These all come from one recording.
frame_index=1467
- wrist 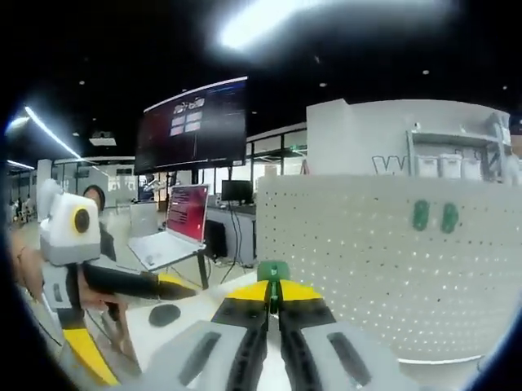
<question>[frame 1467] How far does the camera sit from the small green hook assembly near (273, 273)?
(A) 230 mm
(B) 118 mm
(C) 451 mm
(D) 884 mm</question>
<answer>(B)</answer>
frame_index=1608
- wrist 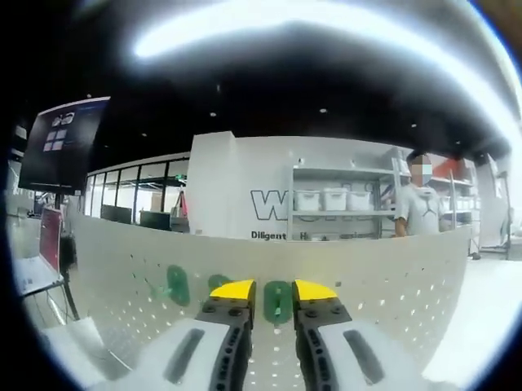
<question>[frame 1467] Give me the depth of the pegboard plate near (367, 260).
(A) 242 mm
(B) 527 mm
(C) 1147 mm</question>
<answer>(A)</answer>
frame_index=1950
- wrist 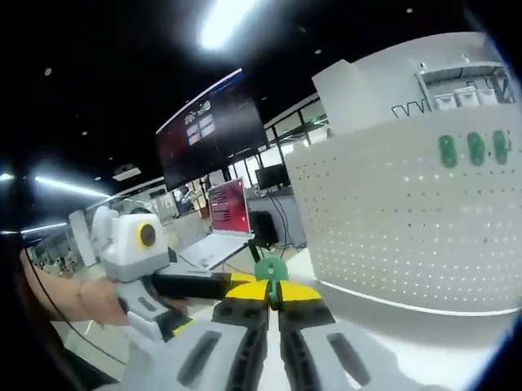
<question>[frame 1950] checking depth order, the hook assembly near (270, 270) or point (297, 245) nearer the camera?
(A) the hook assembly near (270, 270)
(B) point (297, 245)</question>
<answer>(A)</answer>
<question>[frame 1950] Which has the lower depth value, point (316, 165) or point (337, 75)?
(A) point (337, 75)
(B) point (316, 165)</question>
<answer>(B)</answer>
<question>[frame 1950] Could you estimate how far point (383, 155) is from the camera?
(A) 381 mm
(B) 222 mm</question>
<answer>(B)</answer>
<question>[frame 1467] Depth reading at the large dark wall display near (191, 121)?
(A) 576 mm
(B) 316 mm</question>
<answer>(A)</answer>
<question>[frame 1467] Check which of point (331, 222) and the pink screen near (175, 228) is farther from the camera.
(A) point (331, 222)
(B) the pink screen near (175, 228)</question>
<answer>(B)</answer>
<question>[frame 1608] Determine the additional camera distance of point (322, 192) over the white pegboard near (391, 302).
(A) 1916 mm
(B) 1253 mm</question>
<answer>(A)</answer>
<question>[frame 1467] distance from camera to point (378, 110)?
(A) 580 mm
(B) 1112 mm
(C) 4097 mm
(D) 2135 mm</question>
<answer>(D)</answer>
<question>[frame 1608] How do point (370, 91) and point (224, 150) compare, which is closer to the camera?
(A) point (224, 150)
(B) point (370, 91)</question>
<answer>(B)</answer>
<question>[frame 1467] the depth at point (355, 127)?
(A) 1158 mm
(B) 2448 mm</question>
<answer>(B)</answer>
